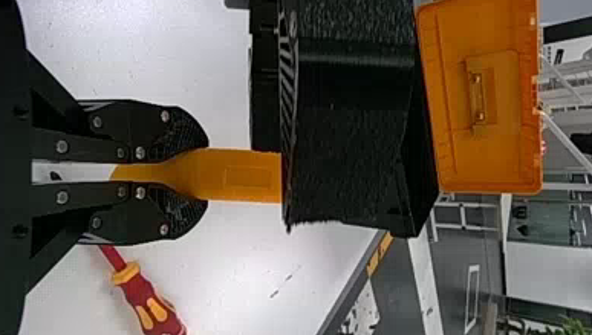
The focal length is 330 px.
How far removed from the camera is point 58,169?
0.277 metres

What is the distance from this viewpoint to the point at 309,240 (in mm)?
562

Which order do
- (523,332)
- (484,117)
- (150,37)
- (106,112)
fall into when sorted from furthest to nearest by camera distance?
(523,332), (484,117), (150,37), (106,112)

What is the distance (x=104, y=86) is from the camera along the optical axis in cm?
31.0

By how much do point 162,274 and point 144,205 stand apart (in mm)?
210

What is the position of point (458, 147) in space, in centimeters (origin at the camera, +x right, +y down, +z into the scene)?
(33.1, -4.1, 66.3)

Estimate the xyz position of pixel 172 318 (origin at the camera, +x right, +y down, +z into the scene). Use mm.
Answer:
(-119, 146, 321)

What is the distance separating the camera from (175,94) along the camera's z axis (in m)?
0.367

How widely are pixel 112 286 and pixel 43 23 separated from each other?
0.757 feet

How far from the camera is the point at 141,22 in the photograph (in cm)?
33.8

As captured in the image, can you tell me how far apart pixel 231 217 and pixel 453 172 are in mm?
492

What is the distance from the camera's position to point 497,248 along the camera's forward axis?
780.4 cm

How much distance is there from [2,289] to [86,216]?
5.1cm

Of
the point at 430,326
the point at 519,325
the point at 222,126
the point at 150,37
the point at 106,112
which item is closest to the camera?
the point at 106,112

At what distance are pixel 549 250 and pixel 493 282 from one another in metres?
1.464

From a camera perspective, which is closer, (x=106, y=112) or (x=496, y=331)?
(x=106, y=112)

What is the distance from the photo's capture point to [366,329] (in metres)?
2.372

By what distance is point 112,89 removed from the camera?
31.5cm

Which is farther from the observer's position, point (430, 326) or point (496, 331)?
point (496, 331)

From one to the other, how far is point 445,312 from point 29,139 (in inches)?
194.92

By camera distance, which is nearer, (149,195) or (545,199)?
(149,195)

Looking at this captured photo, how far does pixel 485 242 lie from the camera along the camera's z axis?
6.899 meters

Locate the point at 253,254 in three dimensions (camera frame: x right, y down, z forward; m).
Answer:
(-0.058, 0.119, 0.455)
